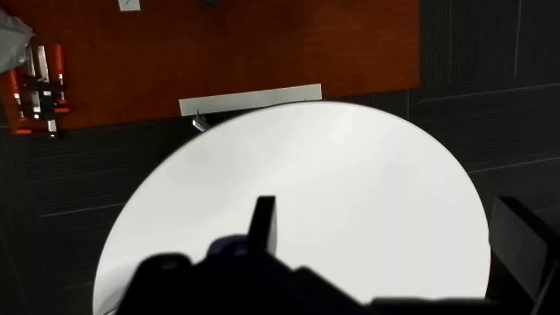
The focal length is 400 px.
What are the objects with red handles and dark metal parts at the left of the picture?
They appear to be bar clamps.
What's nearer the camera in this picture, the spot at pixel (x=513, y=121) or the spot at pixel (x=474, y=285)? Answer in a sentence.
In the comparison between the spot at pixel (x=513, y=121) and the spot at pixel (x=474, y=285), the closer to the camera is the spot at pixel (x=474, y=285).
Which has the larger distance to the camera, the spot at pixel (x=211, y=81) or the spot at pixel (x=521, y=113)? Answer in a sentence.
Of the spot at pixel (x=211, y=81) and the spot at pixel (x=521, y=113), the one sitting further away is the spot at pixel (x=521, y=113).
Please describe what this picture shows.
The picture shows a round white surface seen from above, with dark gripper parts in the foreground, a reddish-brown wooden surface behind it, and a dark floor around it.
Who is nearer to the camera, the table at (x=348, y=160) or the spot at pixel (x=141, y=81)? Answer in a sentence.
The table at (x=348, y=160) and the spot at pixel (x=141, y=81) differ in depth, and the closer of them is the table at (x=348, y=160).
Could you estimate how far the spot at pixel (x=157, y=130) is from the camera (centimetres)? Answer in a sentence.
From where the picture was taken, the spot at pixel (x=157, y=130) is about 116.6 centimetres away.
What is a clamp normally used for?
Holding workpieces firmly together or in place.
